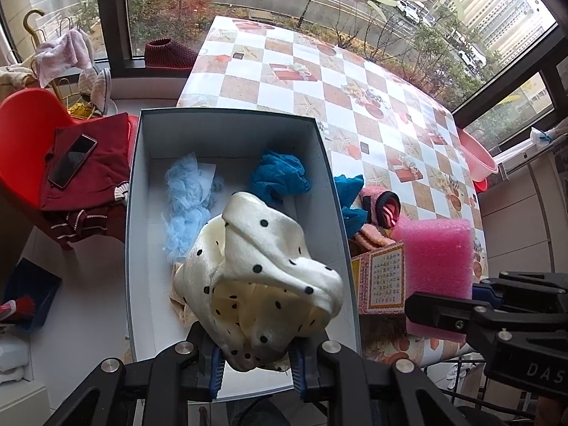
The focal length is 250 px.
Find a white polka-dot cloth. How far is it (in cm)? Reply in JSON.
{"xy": [250, 280], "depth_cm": 6.8}
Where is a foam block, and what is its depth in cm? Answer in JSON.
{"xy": [438, 248], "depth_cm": 10.5}
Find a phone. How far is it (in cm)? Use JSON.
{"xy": [69, 164], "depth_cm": 49.6}
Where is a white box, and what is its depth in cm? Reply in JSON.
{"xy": [230, 139], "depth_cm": 29.2}
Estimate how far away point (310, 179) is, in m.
0.292
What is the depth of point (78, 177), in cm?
50.3
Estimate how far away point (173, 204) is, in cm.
27.2
